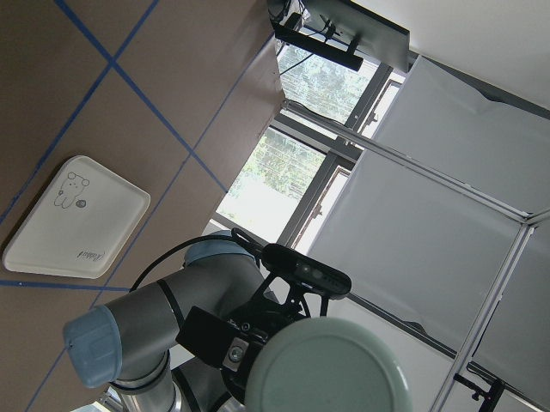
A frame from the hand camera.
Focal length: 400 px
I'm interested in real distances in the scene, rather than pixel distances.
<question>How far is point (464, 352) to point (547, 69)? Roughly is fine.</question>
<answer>~2.05 m</answer>
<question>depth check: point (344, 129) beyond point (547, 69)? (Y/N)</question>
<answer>N</answer>
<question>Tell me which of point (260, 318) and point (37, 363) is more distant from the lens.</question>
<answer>Point (37, 363)</answer>
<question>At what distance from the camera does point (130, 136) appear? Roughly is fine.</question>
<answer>~0.77 m</answer>
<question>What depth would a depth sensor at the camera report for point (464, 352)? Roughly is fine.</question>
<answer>~1.22 m</answer>
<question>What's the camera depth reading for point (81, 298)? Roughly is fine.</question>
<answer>~0.90 m</answer>
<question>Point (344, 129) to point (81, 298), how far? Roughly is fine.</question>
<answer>~0.98 m</answer>
